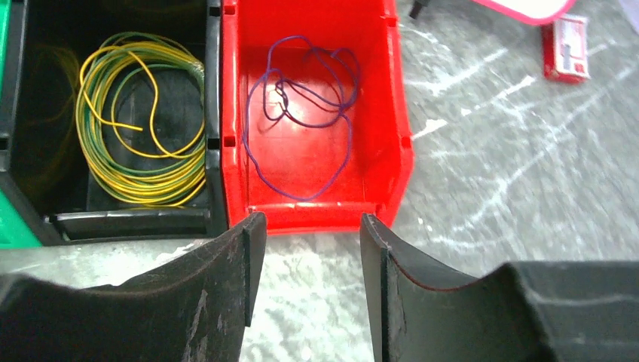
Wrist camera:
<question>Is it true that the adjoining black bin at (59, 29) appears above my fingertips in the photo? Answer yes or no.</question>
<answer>Yes.</answer>
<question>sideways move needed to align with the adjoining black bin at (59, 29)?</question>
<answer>Roughly 17.6 cm left.</answer>
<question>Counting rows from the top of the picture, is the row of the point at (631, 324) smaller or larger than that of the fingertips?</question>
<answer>The row number is larger for the point at (631, 324).</answer>
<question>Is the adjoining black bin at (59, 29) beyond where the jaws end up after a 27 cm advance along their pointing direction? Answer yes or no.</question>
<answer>No.</answer>
